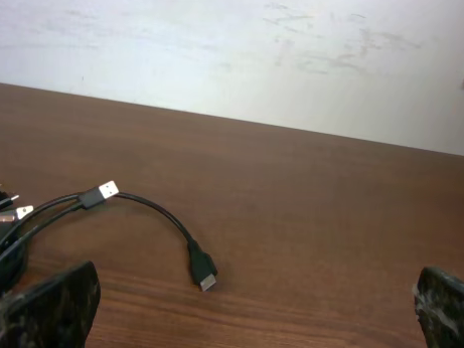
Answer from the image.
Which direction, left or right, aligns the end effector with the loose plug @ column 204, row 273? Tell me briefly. Should be left.
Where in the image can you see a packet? I don't see the packet anywhere in the frame.
